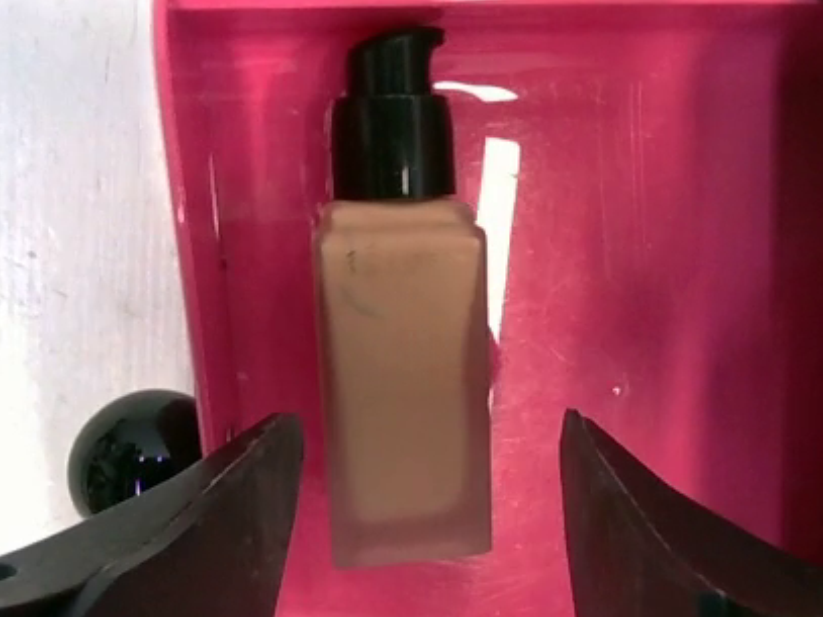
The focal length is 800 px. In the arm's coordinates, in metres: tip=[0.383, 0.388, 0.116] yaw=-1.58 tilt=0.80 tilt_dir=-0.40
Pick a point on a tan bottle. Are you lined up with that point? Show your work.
Tan bottle: at (403, 395)
Where the gripper would land if it went straight down: (428, 431)
Offset right in the image ≈ -0.005 m
Offset up in the image ≈ 0.008 m
Image right, in the arm's axes = (cos(yaw), sin(yaw)) = (cos(-1.58), sin(-1.58)) = (-0.009, -1.000)
Image up, in the arm's axes = (-sin(yaw), cos(yaw)) = (1.000, -0.009)
Move = offset right · image right + offset up · image up = -0.005 · (-0.009, -1.000) + 0.008 · (1.000, -0.009) = (0.008, 0.005) m
New position = tip + move = (0.383, 0.388) + (0.008, 0.005) = (0.391, 0.393) m
Distance to move = √(0.008² + 0.005²) = 0.009 m
Lined up (within 0.02 m)? 0.009 < 0.02, so yes
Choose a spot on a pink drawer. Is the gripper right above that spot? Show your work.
Pink drawer: at (684, 211)
Where the gripper would land if it went straight down: (428, 431)
Offset right in the image ≈ 0.067 m
Offset up in the image ≈ 0.042 m
Image right, in the arm's axes = (cos(yaw), sin(yaw)) = (cos(-1.58), sin(-1.58)) = (-0.009, -1.000)
Image up, in the arm's axes = (-sin(yaw), cos(yaw)) = (1.000, -0.009)
Move = offset right · image right + offset up · image up = 0.067 · (-0.009, -1.000) + 0.042 · (1.000, -0.009) = (0.041, -0.067) m
New position = tip + move = (0.383, 0.388) + (0.041, -0.067) = (0.424, 0.321) m
Distance to move = √(0.041² + (-0.067)²) = 0.079 m
Lined up (within 0.02 m)? 0.079 ≥ 0.02, so no
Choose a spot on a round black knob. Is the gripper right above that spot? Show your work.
Round black knob: at (128, 450)
Where the gripper would land if it went straight down: (428, 431)
Offset right in the image ≈ -0.052 m
Offset up in the image ≈ -0.002 m
Image right, in the arm's axes = (cos(yaw), sin(yaw)) = (cos(-1.58), sin(-1.58)) = (-0.009, -1.000)
Image up, in the arm's axes = (-sin(yaw), cos(yaw)) = (1.000, -0.009)
Move = offset right · image right + offset up · image up = -0.052 · (-0.009, -1.000) + (-0.002) · (1.000, -0.009) = (-0.002, 0.052) m
New position = tip + move = (0.383, 0.388) + (-0.002, 0.052) = (0.381, 0.440) m
Distance to move = √((-0.002)² + 0.052²) = 0.052 m
Lined up (within 0.02 m)? 0.052 ≥ 0.02, so no
